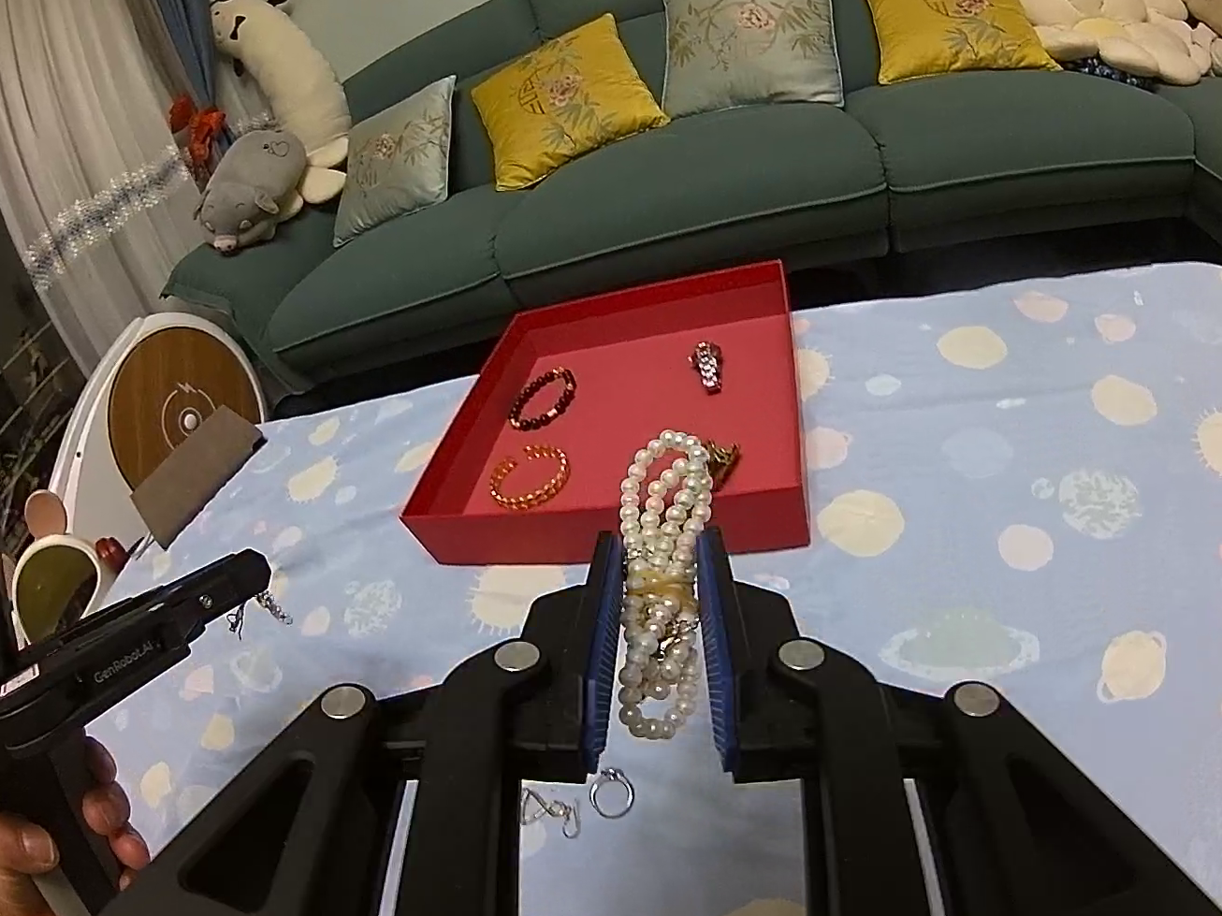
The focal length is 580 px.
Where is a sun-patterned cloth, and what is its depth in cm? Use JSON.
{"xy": [1122, 496], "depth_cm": 23.1}
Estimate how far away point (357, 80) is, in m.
1.500
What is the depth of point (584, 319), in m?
0.497
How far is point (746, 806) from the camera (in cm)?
18.9
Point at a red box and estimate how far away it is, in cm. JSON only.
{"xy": [628, 343], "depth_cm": 49.9}
